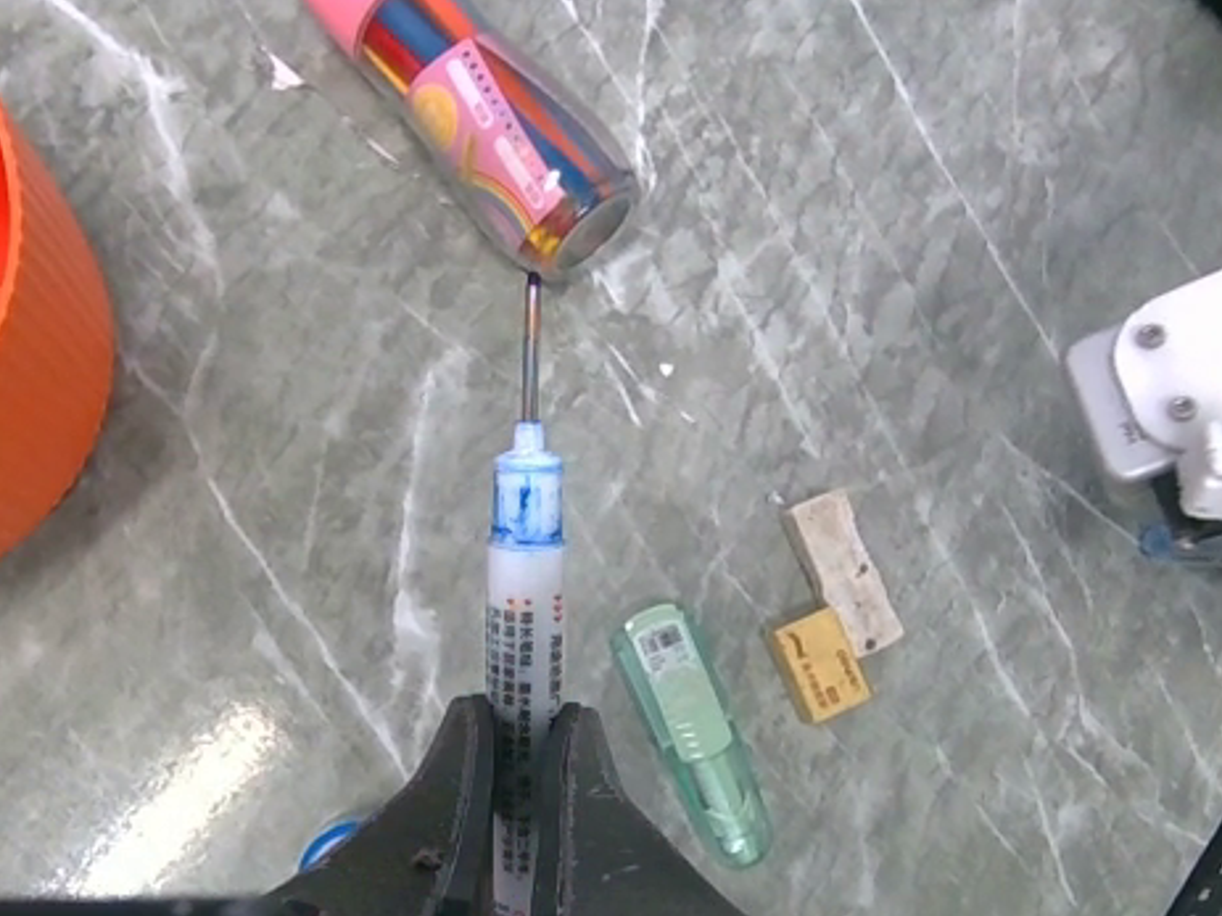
Does the yellow eraser at pixel (x=814, y=650) measure wider than 1.1 centimetres across?
yes
The yellow eraser at pixel (x=814, y=650) is how far from the camera?
about 33.2 centimetres
need distance the yellow eraser at pixel (x=814, y=650) to the white eraser at pixel (x=822, y=526)
about 4.2 centimetres
